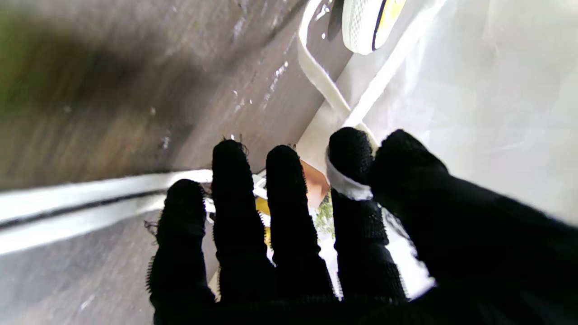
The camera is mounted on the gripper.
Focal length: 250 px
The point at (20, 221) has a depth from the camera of 6.3 centimetres.
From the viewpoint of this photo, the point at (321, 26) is 21.9 centimetres away.
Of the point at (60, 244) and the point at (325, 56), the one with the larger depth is the point at (325, 56).
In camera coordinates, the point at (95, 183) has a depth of 8.0 centimetres.
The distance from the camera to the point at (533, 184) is 43.7 centimetres.
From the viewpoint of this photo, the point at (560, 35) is 43.9 centimetres away.
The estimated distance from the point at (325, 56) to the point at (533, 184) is 45.2 centimetres.
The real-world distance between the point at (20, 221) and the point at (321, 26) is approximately 23.3 centimetres.
